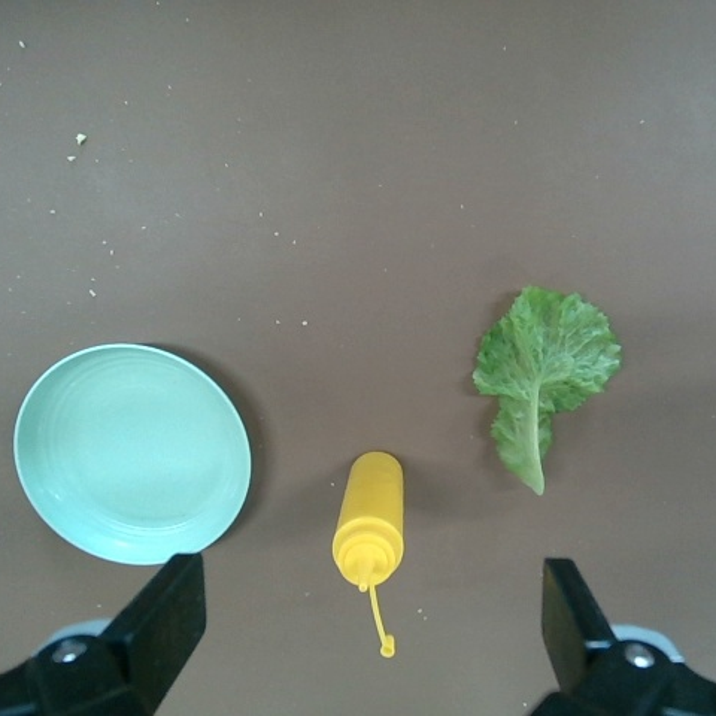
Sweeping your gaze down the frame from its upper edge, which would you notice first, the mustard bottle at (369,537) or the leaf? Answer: the leaf
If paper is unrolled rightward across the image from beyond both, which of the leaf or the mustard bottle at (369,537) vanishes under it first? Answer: the mustard bottle
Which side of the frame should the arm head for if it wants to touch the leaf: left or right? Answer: right
